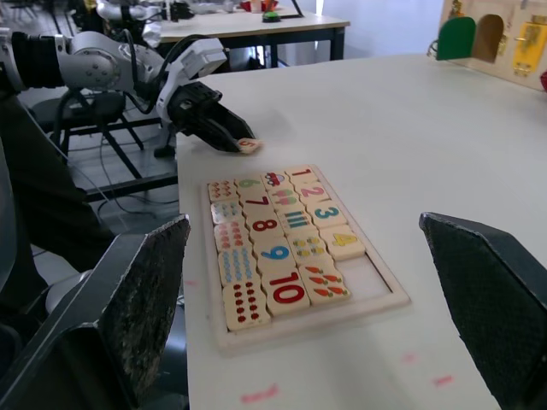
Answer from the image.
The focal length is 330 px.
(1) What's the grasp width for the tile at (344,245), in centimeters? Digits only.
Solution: 2.7
